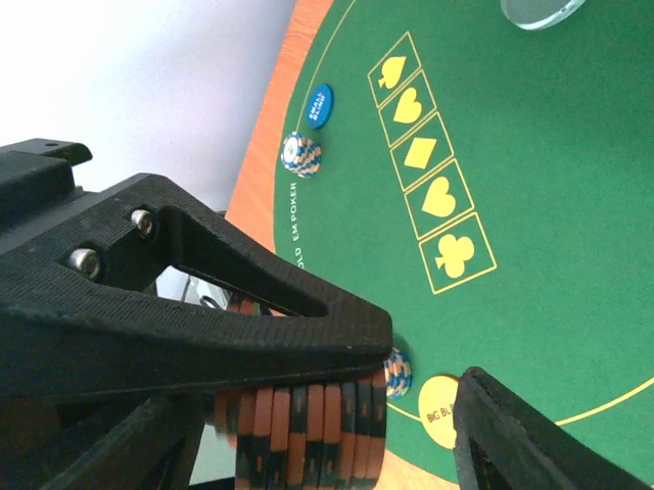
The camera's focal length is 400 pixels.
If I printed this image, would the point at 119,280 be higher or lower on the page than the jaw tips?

In the image, the point at 119,280 appears higher than the jaw tips.

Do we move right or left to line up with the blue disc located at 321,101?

Easy: left.

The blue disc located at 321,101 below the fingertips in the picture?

No.

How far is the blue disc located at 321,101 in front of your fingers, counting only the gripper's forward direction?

It's 39.3 centimeters.

